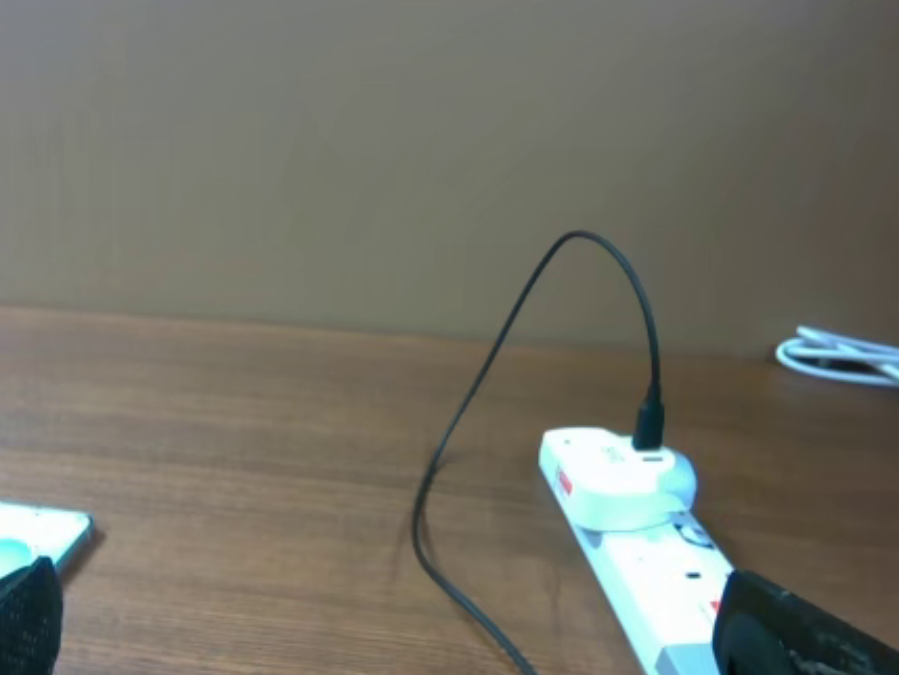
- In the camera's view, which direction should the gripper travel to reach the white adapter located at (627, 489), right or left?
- Right.
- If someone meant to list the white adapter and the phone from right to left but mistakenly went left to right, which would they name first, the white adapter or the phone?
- The phone.
